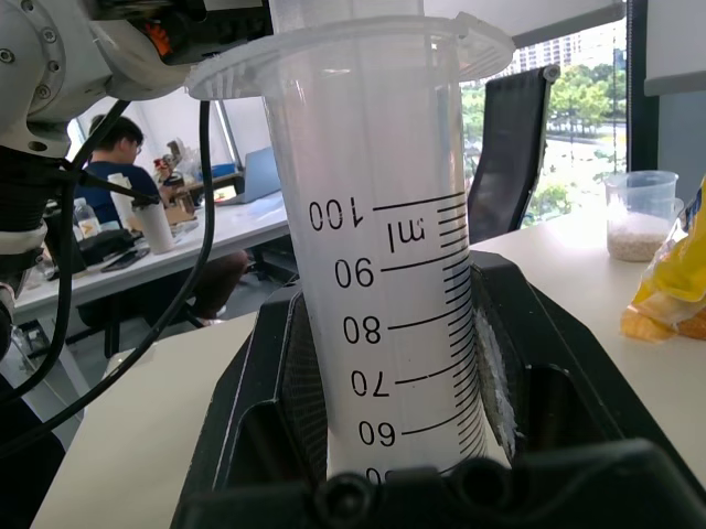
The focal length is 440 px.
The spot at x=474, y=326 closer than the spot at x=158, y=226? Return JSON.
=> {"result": true}
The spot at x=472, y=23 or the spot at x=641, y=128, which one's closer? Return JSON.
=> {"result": "spot at x=472, y=23"}
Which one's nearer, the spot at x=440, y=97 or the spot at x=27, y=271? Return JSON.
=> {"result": "spot at x=440, y=97"}
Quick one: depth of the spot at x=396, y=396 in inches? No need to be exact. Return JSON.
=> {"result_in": 3}
